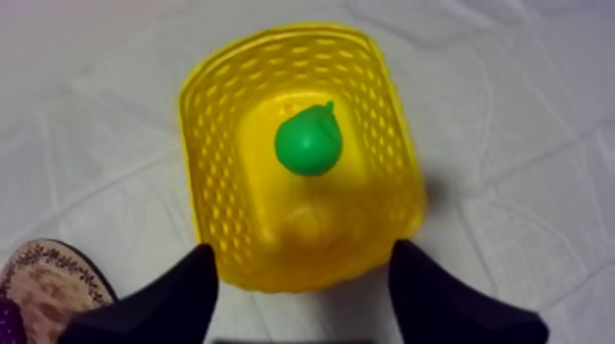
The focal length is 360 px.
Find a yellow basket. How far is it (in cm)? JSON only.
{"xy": [206, 110], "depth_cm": 31.5}
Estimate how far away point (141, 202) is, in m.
0.374
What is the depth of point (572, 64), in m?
0.360
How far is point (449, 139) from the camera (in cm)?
35.7
